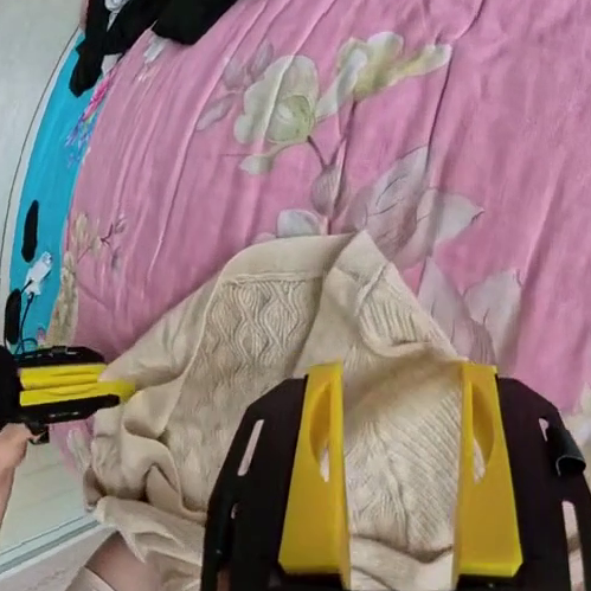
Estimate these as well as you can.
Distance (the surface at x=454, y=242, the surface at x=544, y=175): 5.6 centimeters.
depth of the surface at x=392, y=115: 17.0 centimeters.
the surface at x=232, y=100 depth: 24.7 centimeters.
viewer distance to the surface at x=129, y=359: 27.9 centimeters.
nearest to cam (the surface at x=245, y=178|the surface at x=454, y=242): The surface at x=454, y=242.
